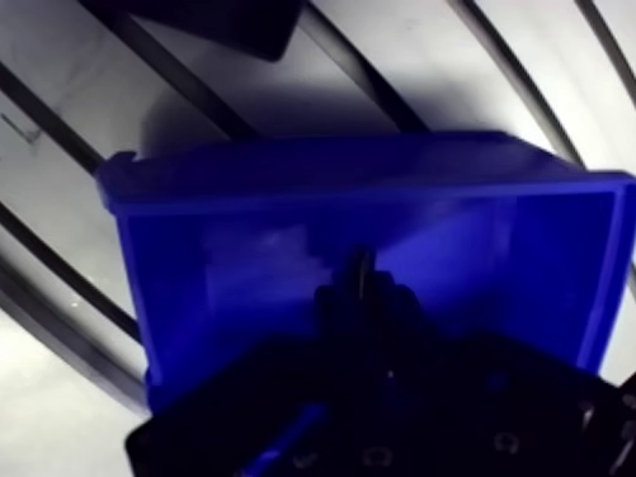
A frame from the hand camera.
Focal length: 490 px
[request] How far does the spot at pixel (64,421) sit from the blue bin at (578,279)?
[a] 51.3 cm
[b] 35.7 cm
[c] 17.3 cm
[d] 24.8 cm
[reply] [d]
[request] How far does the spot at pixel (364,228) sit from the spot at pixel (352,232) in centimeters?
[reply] 0.5 cm.
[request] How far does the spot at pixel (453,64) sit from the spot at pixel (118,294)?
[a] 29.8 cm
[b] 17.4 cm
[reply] [b]
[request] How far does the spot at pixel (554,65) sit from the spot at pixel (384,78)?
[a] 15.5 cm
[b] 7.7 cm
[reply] [b]
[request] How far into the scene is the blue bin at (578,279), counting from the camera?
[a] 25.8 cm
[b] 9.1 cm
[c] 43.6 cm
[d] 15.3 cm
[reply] [d]
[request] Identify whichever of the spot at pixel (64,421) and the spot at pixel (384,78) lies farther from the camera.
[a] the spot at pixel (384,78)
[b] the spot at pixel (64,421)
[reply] [b]
